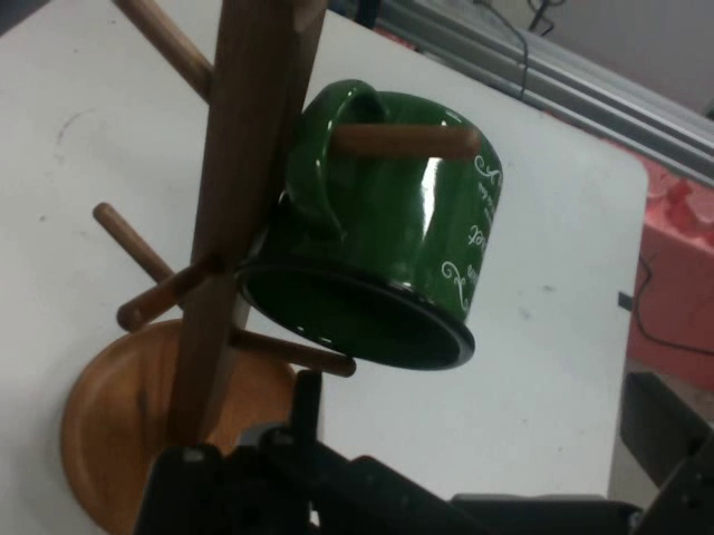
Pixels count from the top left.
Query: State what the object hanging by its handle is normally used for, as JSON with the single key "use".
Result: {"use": "holding drinks"}
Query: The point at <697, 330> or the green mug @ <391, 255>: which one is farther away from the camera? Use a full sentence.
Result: Of the point at <697, 330> and the green mug @ <391, 255>, the one farther from the camera is the point at <697, 330>.
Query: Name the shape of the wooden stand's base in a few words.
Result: Round, like a disc
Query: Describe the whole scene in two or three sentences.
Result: A green mug with a dark rim and white decorative lettering hangs by its handle from a peg on a wooden mug tree. The stand rests on a white table, with black gripper parts showing along the bottom of the view. Beyond the table are a metal rail, some cables and a reddish-pink object.
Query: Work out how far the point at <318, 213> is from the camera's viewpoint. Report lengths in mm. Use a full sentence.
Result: The point at <318, 213> appears at a camera distance of 216 mm.
